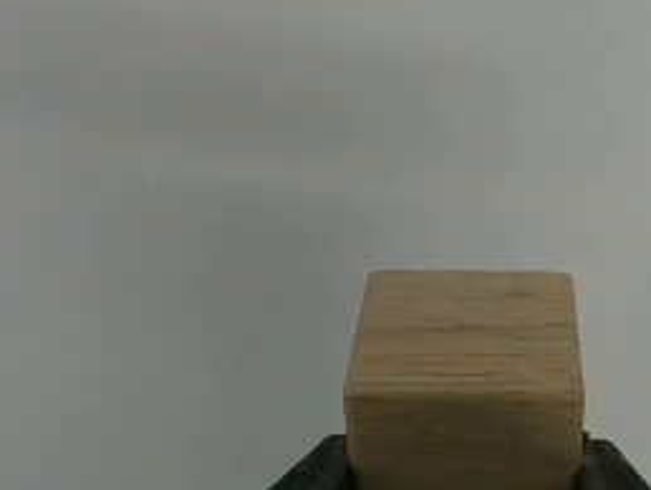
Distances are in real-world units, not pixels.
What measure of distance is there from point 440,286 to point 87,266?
0.612ft

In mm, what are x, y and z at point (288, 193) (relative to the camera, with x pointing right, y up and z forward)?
(-9, 14, 288)

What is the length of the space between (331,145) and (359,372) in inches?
6.31

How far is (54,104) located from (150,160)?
33 mm

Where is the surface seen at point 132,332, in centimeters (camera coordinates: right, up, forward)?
(-5.6, -2.6, 30.6)

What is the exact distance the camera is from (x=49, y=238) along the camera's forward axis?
311 millimetres

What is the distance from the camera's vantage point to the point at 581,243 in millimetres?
263

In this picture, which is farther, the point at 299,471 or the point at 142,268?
the point at 142,268

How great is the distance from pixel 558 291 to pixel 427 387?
27mm

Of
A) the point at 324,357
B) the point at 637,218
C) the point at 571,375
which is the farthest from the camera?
the point at 324,357

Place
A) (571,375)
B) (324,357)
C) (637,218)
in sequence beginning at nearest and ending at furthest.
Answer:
1. (571,375)
2. (637,218)
3. (324,357)

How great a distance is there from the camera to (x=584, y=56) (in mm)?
260

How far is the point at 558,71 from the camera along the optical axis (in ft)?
0.86

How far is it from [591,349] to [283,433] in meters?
0.09

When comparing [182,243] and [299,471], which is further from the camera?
[182,243]

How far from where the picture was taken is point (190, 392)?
30.2cm

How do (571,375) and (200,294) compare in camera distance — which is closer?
(571,375)

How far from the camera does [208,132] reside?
0.29 metres

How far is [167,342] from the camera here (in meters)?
0.30

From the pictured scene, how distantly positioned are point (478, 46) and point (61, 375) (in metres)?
0.16

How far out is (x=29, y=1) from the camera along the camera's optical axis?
0.31 meters

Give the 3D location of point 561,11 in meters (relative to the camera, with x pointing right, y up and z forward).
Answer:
(0.062, 0.062, 0.261)

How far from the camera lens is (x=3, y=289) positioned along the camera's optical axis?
31.7 centimetres
